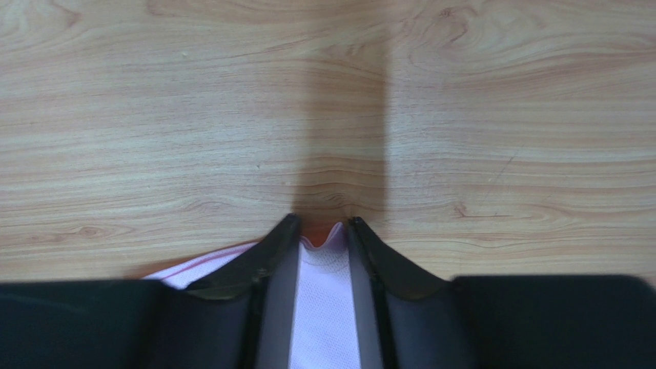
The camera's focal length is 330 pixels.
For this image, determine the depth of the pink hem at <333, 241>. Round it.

16cm

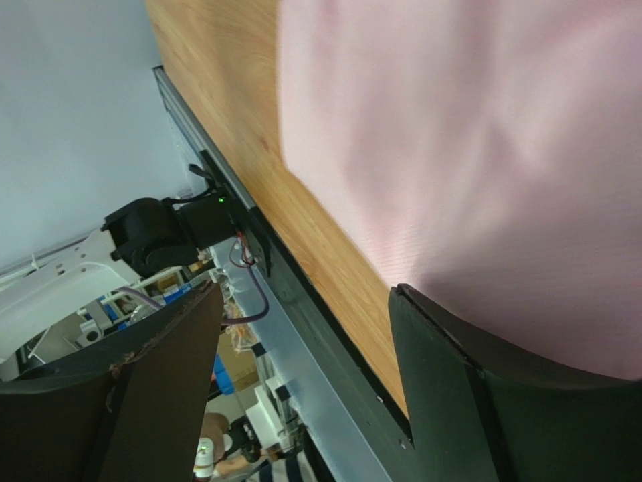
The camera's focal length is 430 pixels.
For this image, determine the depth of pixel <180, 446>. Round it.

10cm

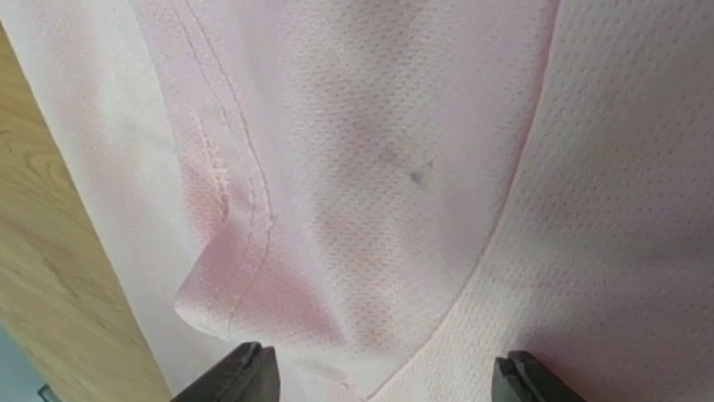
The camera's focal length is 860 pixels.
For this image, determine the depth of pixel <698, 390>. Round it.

13cm

